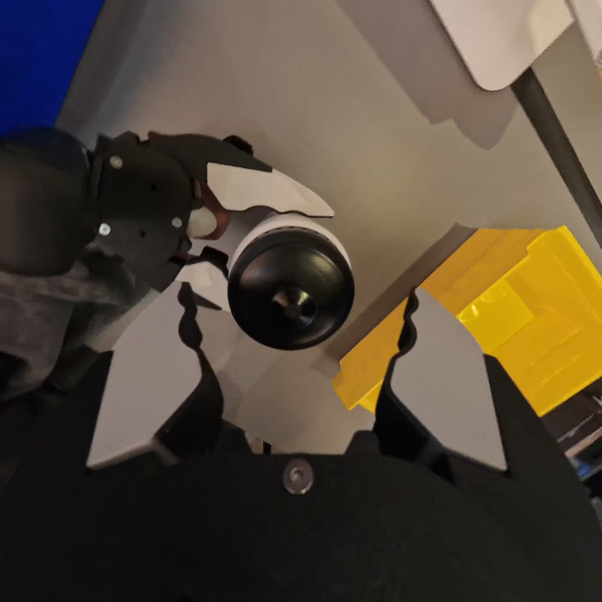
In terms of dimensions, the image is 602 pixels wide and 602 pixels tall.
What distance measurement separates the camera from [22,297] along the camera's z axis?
225 mm

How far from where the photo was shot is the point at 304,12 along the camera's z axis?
9.28 inches

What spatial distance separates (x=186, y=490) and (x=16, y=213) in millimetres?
96

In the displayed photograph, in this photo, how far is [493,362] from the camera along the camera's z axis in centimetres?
7.9

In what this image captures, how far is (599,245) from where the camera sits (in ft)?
1.150

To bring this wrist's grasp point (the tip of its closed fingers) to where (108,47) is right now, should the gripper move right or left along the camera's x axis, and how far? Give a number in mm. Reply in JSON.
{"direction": "left", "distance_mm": 179}

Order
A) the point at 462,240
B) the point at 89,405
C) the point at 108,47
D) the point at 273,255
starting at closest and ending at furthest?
the point at 89,405, the point at 273,255, the point at 108,47, the point at 462,240

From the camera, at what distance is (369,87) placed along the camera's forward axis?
262 millimetres

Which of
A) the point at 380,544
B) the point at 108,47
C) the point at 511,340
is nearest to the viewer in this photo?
the point at 380,544

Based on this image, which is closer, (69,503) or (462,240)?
(69,503)

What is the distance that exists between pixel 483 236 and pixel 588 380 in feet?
0.709

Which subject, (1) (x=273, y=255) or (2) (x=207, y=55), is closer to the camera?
(1) (x=273, y=255)

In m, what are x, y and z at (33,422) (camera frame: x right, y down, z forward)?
(-0.364, 0.165, 0.343)

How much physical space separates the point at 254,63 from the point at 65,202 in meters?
0.260

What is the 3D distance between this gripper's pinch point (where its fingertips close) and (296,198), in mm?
69

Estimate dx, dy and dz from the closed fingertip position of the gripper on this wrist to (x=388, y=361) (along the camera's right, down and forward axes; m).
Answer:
(0.103, 0.082, 0.156)

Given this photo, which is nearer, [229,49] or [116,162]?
[116,162]

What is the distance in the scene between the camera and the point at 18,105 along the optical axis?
0.206 m

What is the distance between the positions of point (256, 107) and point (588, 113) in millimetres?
373

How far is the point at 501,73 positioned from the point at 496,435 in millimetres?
373

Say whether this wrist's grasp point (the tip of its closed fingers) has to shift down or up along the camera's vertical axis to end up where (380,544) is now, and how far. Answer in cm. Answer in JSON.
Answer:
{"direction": "down", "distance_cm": 5.0}

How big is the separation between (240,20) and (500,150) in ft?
1.005

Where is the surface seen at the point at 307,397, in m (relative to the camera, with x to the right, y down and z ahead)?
(0.010, 0.160, 0.420)

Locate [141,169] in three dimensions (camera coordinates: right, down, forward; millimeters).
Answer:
(-93, -76, 146)

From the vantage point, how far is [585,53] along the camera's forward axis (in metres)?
0.264

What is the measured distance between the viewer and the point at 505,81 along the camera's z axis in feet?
0.870

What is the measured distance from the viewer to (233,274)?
0.137m
